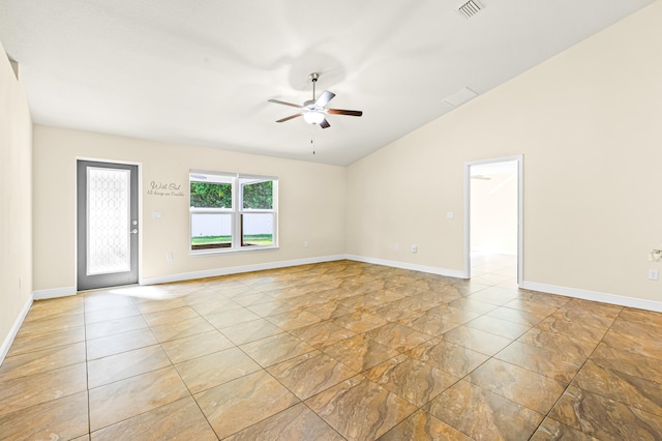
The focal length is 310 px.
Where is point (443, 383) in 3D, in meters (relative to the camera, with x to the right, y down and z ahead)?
(0.82, 1.20, 2.25)

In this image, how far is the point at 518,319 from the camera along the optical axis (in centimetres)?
365

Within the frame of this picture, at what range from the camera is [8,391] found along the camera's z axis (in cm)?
214

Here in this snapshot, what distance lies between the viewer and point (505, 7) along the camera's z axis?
3488 millimetres

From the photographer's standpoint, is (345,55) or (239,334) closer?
(239,334)

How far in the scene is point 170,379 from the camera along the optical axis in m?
2.30

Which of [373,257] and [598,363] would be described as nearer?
[598,363]

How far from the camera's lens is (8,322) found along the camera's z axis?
9.43 feet

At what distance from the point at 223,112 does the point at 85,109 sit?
176cm

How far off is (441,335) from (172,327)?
2.88 m

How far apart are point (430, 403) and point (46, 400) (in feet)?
8.42

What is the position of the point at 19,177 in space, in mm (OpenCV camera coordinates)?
(-3444, -474, 3385)

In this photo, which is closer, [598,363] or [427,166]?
[598,363]

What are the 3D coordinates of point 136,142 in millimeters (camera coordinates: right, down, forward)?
(-3300, -1322, 5188)

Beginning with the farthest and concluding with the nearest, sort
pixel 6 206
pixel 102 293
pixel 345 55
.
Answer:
1. pixel 102 293
2. pixel 345 55
3. pixel 6 206

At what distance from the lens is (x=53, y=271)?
454cm

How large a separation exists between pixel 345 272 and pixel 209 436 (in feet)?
16.0

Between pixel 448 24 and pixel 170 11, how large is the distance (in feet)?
9.74

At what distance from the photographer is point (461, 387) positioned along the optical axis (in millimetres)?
2197

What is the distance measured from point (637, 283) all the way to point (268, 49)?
562 centimetres

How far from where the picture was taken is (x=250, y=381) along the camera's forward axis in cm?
228

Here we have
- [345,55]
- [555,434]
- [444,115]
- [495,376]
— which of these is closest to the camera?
[555,434]

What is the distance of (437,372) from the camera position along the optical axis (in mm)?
2412
